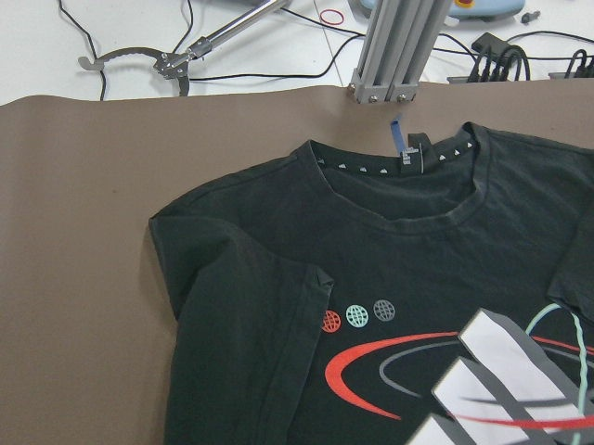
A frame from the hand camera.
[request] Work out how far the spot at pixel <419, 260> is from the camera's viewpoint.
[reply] Roughly 14.7 in.
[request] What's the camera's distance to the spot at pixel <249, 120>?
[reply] Roughly 17.5 in.
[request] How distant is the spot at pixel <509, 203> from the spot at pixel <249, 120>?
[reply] Roughly 10.6 in.
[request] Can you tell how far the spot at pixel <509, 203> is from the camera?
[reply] Roughly 16.4 in.
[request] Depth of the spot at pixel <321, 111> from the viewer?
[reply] Roughly 18.1 in.
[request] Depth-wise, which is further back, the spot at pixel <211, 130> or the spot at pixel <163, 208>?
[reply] The spot at pixel <211, 130>.
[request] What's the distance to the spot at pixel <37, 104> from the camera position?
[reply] Roughly 16.6 in.
